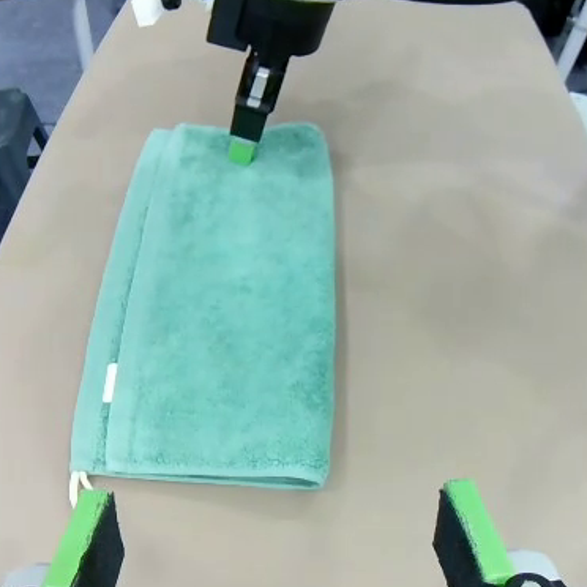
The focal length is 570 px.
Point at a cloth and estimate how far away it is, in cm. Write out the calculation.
Pixel: (213, 329)
Edge pixels: (100, 294), (333, 308)
Span in the image = √((333 - 100)² + (308 - 294)²) = 233 px
True span ≈ 18.5 cm
Depth = focal length · true span / span in the image = 570 · 18.5 / 233 = 45.3 cm
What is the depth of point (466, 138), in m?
0.563
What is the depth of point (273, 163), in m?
0.520
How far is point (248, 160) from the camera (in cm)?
50.1
